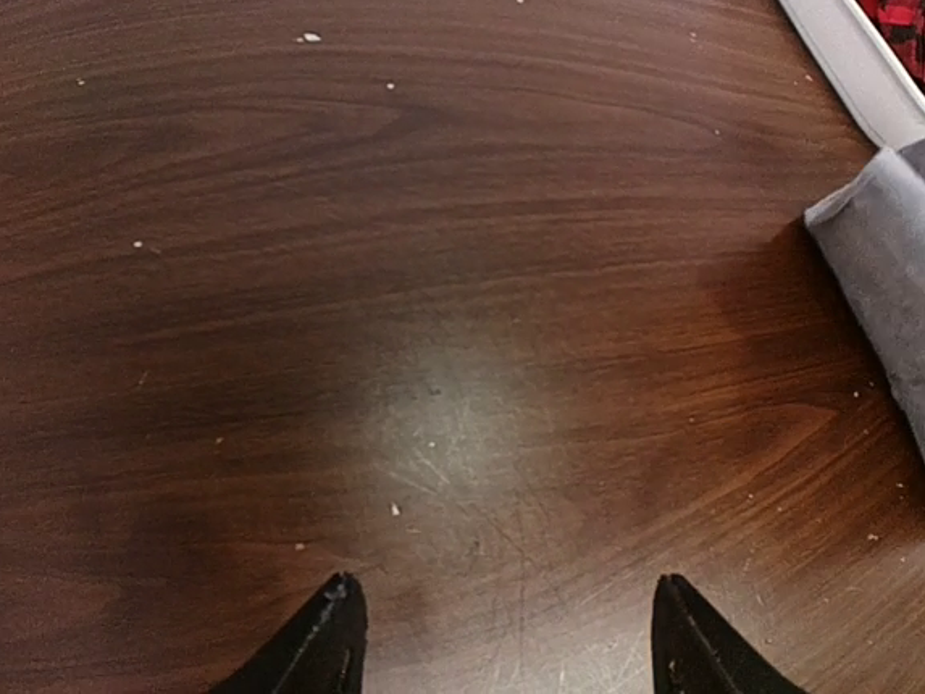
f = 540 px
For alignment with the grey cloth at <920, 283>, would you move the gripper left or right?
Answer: Confirmed: right.
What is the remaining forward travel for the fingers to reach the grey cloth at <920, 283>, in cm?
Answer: Approximately 16.3 cm.
